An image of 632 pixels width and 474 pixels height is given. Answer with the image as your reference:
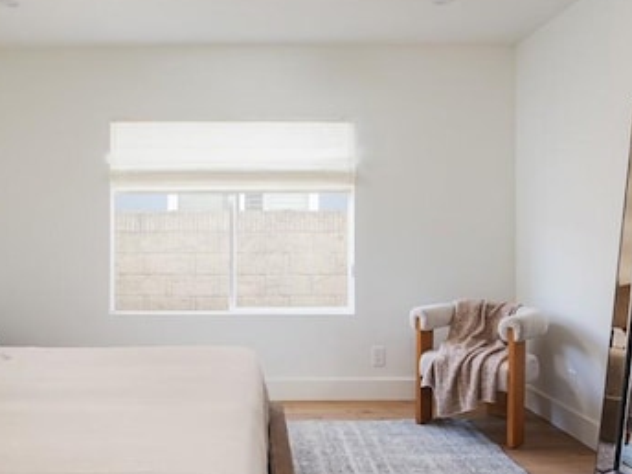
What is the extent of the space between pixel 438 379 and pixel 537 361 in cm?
68

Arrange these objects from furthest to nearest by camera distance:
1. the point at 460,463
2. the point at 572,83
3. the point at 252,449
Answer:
1. the point at 572,83
2. the point at 460,463
3. the point at 252,449

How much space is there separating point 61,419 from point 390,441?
7.07 ft

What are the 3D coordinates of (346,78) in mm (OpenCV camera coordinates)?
(187, -1105, 4165)

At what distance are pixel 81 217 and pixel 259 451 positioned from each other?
275 cm

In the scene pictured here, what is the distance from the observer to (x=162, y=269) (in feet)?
13.3

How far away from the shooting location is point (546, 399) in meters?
3.96

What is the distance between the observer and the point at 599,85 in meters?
3.40

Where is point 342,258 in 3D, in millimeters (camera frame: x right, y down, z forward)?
(169, 154, 4272)

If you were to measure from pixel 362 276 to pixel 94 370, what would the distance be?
232cm

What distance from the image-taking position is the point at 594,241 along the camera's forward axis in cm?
345

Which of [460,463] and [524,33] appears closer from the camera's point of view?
[460,463]

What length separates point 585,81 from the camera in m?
3.53

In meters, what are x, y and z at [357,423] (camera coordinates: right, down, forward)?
(0.23, 1.14, 3.62)

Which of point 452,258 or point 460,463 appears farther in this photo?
point 452,258

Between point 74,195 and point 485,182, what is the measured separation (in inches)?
114

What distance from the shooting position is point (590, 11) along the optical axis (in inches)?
137

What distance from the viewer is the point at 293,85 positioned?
161 inches

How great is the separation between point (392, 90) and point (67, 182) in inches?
93.3

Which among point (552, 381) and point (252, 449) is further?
point (552, 381)

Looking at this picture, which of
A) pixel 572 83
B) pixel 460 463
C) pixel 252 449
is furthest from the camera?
pixel 572 83

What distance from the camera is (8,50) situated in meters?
3.79

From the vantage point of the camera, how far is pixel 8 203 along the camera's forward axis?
3779 mm
